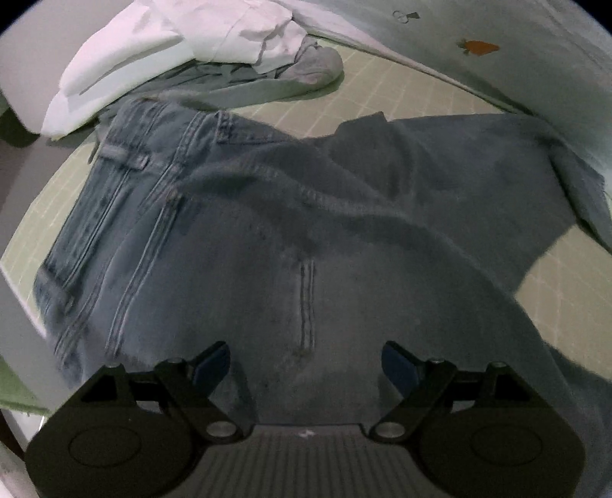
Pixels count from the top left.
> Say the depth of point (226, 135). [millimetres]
209
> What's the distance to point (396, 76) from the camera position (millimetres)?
351
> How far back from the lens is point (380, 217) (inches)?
8
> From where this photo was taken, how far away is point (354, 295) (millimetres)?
191
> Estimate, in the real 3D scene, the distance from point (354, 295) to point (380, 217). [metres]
0.06
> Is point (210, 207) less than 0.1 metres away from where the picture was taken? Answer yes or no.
no
